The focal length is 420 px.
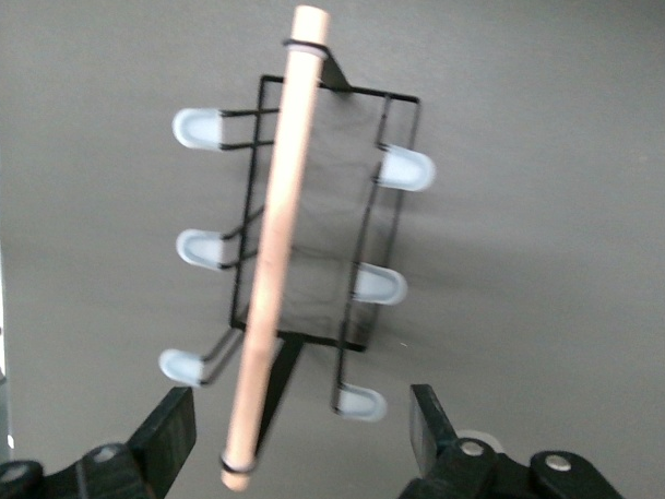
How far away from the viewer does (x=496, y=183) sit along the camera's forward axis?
353 millimetres

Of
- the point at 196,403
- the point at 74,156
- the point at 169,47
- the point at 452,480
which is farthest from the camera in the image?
the point at 196,403

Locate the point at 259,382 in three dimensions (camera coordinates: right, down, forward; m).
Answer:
(-0.039, 0.070, 0.222)

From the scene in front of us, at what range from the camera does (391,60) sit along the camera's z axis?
0.341 m

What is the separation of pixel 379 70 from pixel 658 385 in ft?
1.220

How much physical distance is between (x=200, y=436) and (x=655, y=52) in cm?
52.9

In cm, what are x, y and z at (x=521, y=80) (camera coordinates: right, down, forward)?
(14.9, -13.3, 33.4)

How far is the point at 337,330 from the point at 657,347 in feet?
0.929

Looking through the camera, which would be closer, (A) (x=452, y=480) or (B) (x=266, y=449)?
(A) (x=452, y=480)

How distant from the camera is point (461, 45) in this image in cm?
33.3

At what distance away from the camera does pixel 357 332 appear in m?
0.395

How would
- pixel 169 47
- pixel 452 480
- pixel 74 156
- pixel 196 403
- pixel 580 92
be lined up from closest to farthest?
pixel 452 480
pixel 580 92
pixel 169 47
pixel 74 156
pixel 196 403

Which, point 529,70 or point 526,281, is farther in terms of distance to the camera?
point 526,281

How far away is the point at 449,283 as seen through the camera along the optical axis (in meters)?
0.376

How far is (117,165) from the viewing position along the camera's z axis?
38.3cm

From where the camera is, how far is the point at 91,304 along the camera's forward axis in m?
0.418

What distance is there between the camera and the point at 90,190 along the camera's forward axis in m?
0.391

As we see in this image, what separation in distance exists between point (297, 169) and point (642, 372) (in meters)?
0.377

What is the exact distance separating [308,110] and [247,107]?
0.192 metres

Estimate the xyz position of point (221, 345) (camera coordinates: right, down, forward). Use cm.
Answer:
(-10.9, 9.4, 41.0)

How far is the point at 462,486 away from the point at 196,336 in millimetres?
363

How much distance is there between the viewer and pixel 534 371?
1.267ft

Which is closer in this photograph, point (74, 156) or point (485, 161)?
point (485, 161)
